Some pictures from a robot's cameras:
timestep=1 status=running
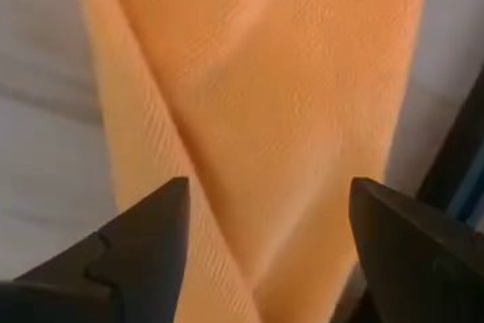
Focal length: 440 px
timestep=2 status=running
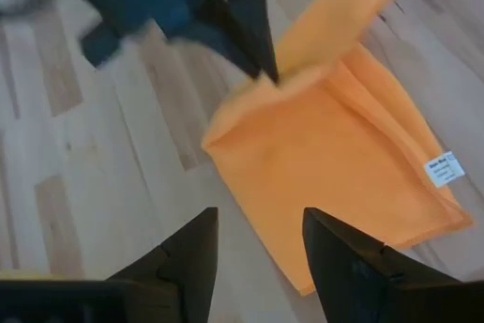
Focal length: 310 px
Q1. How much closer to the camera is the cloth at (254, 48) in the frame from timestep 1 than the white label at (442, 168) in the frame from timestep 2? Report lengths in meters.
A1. 0.088 metres

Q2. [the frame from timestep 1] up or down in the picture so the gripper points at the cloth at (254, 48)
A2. up

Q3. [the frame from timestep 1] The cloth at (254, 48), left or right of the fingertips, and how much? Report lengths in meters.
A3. left: 0.001 metres

